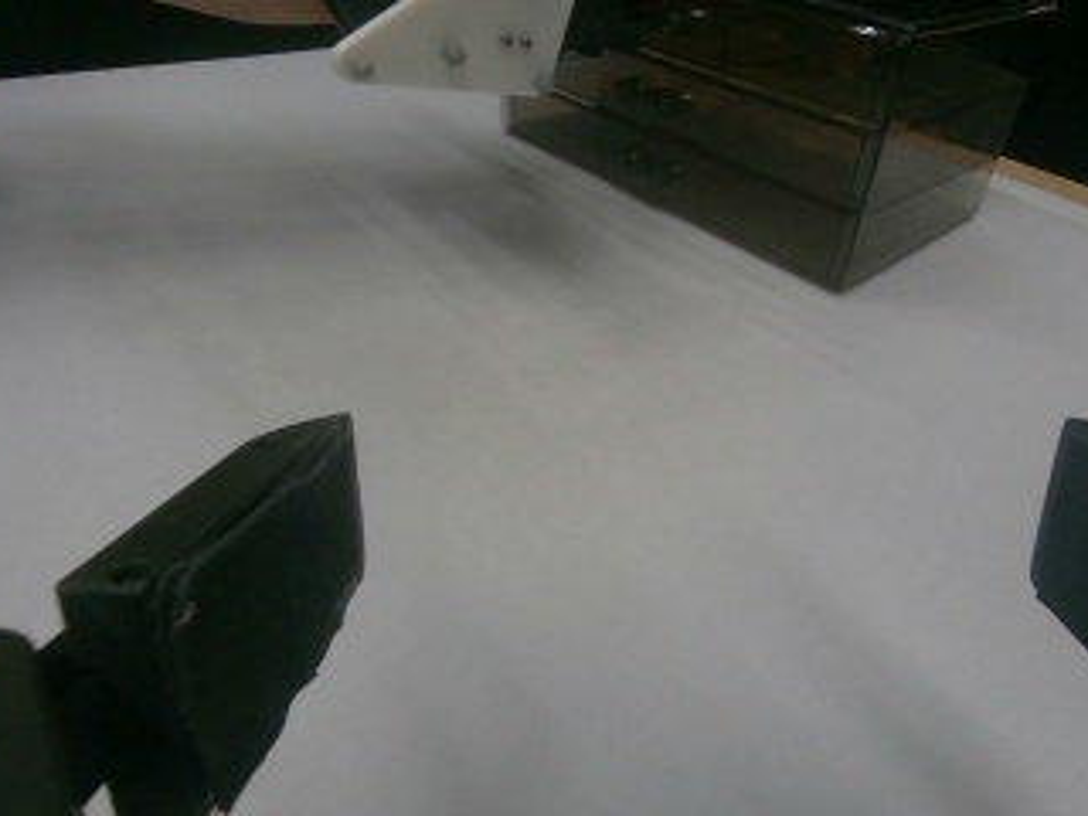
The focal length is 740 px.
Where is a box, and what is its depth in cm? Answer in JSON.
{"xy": [800, 120], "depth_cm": 29.0}
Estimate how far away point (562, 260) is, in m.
0.318
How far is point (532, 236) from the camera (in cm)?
33.2
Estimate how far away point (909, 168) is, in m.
0.300
